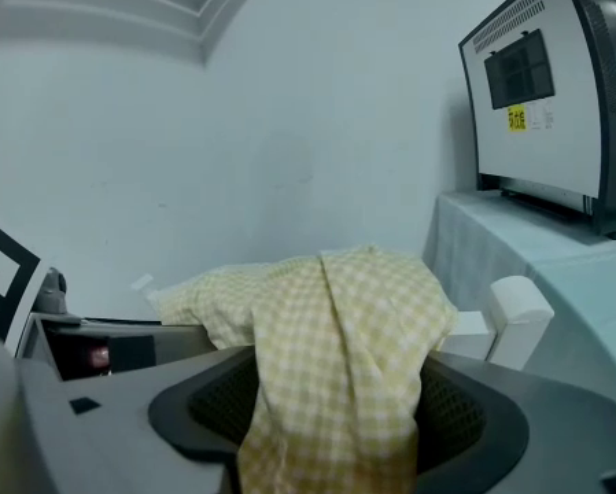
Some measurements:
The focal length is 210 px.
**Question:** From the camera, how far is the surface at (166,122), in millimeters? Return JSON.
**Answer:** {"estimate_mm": 682}

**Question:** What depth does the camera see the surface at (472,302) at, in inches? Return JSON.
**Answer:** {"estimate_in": 15.5}

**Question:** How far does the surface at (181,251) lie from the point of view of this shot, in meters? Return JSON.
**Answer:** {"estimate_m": 0.751}

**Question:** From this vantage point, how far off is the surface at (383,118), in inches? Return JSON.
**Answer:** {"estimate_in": 25.9}

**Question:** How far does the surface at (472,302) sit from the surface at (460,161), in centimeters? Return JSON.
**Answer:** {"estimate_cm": 53.0}

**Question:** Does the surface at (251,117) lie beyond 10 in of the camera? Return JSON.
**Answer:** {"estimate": true}

